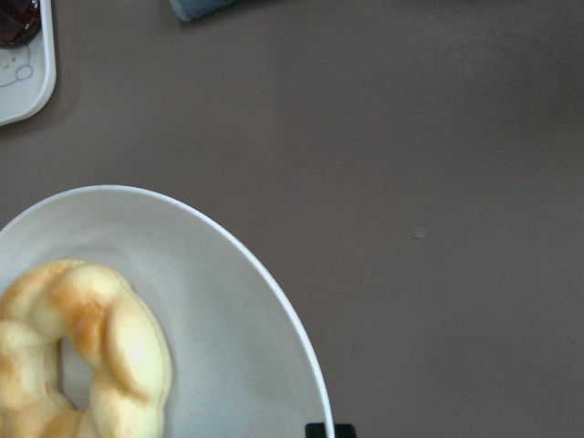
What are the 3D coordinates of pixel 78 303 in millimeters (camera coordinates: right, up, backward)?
(-83, -33, -163)

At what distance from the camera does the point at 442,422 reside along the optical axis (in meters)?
0.229

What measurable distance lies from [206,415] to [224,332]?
0.112ft

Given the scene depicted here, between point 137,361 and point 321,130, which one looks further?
point 321,130

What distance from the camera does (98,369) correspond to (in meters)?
0.163

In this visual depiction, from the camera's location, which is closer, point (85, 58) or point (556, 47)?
point (556, 47)

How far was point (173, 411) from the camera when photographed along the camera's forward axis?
17.2cm

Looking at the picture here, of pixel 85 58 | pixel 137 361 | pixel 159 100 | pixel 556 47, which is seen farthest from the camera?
pixel 85 58

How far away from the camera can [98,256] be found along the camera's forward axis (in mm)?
177

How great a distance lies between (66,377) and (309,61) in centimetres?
21.6

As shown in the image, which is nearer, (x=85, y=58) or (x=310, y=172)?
(x=310, y=172)

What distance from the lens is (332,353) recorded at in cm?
25.0

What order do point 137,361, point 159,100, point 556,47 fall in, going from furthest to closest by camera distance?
point 159,100, point 556,47, point 137,361

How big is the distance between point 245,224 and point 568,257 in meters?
0.181

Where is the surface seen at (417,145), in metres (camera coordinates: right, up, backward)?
(0.071, 0.041, -0.243)

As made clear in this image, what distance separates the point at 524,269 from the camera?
0.222 metres

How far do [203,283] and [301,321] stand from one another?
10.3 centimetres

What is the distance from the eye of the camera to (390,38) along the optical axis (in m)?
0.251

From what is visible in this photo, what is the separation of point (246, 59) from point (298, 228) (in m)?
0.118

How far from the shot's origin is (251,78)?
0.277m

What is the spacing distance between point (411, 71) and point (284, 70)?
0.079 metres

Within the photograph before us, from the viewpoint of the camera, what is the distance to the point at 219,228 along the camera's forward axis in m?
0.163

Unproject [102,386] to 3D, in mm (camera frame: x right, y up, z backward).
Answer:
(-73, -65, -161)
